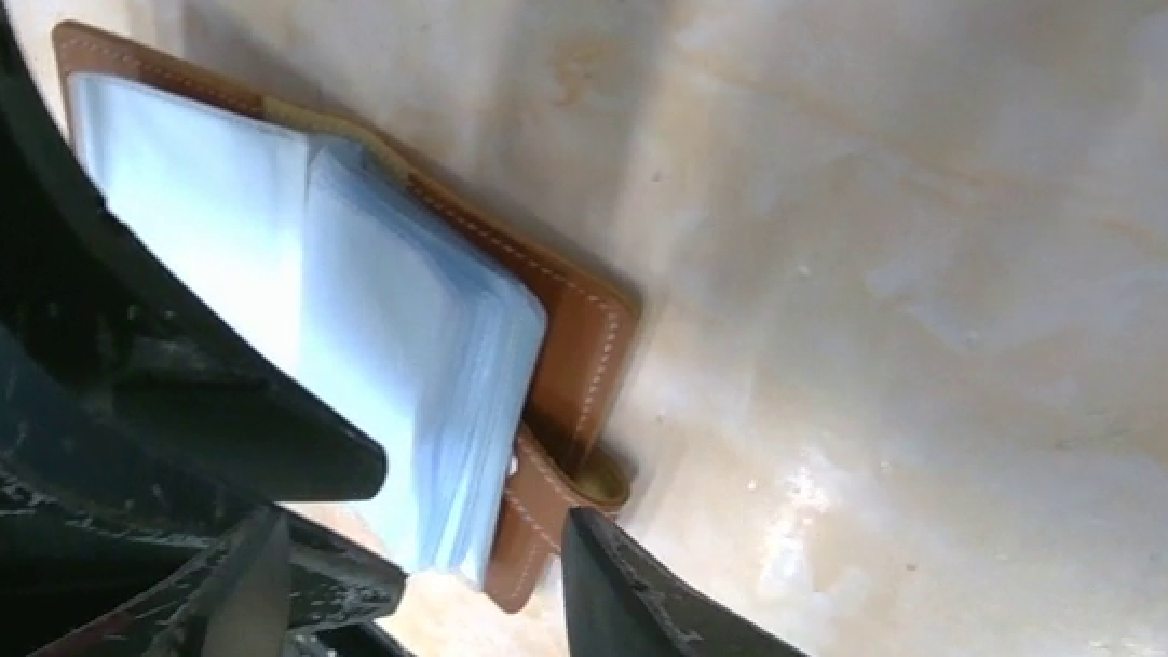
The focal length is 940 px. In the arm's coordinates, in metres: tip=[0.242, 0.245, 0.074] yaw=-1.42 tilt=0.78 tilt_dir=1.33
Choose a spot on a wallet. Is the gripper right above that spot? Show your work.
Wallet: pixel (566, 474)
Going straight down, the gripper lands at: (634, 372)
Offset right in the image ~ -0.009 m
Offset up in the image ~ -0.026 m
Image right, in the arm's axes = (cos(yaw), sin(yaw)) = (cos(-1.42), sin(-1.42)) = (0.150, -0.989)
Image up, in the arm's axes = (-sin(yaw), cos(yaw)) = (0.989, 0.150)
Move = offset right * image right + offset up * image up = -0.009 * (0.150, -0.989) + (-0.026) * (0.989, 0.150) = (-0.027, 0.005) m
New position = tip + move = (0.242, 0.245) + (-0.027, 0.005) = (0.215, 0.250) m
Distance to move = sqrt((-0.027)**2 + 0.005**2) = 0.027 m
Lined up (within 0.02 m)? 0.027 >= 0.02, so no
